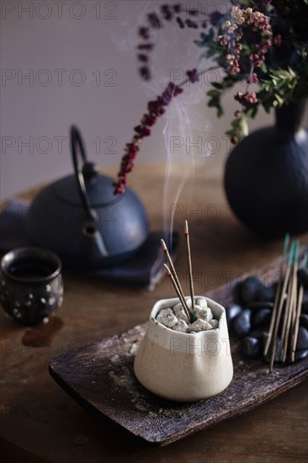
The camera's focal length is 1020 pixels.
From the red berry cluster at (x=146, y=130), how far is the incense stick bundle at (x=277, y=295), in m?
0.218 m.
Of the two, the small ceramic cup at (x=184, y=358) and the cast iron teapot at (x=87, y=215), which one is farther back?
The cast iron teapot.
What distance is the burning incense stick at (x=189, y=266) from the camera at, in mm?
914 mm.
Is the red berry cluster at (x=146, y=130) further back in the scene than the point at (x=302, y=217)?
No.
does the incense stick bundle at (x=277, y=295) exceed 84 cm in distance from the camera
Yes.
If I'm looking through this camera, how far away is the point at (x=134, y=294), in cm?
111.8 cm.
